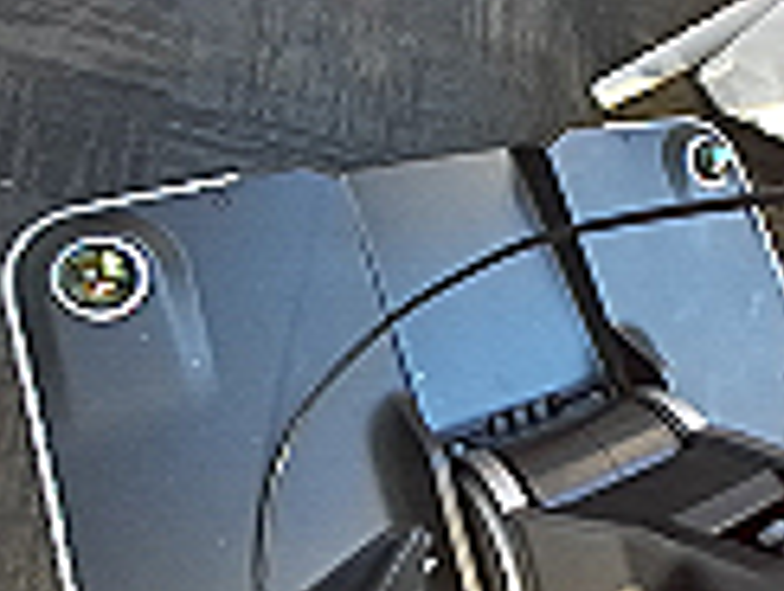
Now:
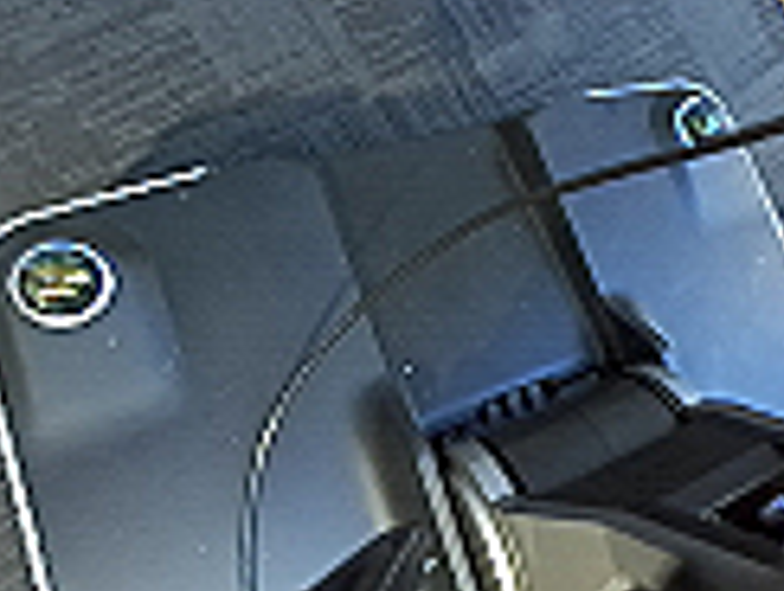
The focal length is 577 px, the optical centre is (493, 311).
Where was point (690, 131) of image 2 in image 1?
[699, 166]
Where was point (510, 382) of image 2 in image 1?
[518, 395]
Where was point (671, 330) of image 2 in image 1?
[669, 355]
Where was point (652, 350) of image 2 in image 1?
[658, 376]
